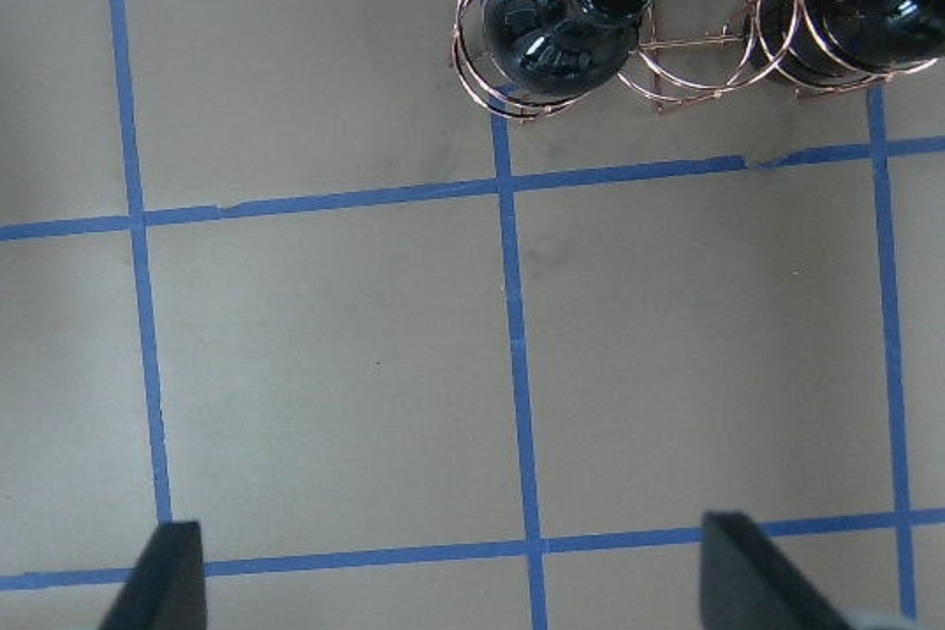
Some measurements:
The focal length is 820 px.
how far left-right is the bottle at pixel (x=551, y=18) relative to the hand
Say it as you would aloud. Six centimetres right.
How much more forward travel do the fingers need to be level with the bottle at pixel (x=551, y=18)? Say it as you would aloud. Twenty centimetres.
